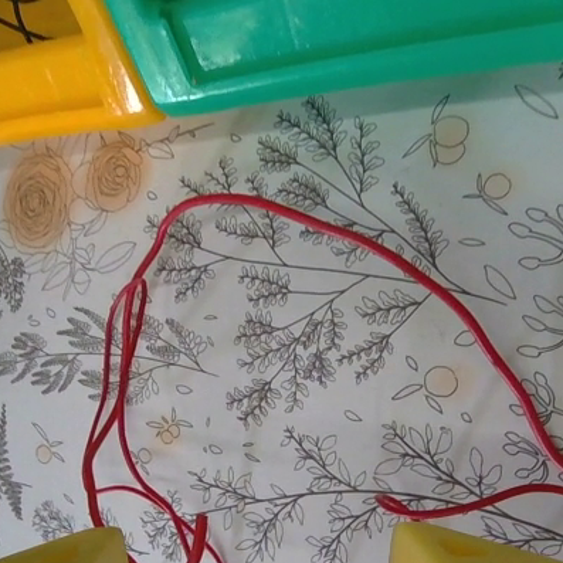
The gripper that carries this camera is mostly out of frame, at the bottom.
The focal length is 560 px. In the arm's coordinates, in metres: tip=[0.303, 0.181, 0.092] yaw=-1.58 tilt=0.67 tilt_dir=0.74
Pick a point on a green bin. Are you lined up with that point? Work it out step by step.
Green bin: at (362, 43)
Spot straight below the gripper: (384, 468)
Offset right in the picture ~ 0.008 m (measured in the arm's xy plane; from this camera angle, the point appears left of the landing spot)
Offset up in the picture ~ 0.105 m
Picture right, in the arm's axes = (cos(yaw), sin(yaw)) = (cos(-1.58), sin(-1.58)) = (-0.009, -1.000)
Picture up, in the arm's axes = (-sin(yaw), cos(yaw)) = (1.000, -0.009)
Move = offset right * picture right + offset up * picture up = 0.008 * (-0.009, -1.000) + 0.105 * (1.000, -0.009) = (0.105, -0.009) m
New position = tip + move = (0.303, 0.181) + (0.105, -0.009) = (0.408, 0.172) m
Length of the move = sqrt(0.105**2 + (-0.009)**2) = 0.105 m
Lined up (within 0.02 m)? 0.105 >= 0.02, so no
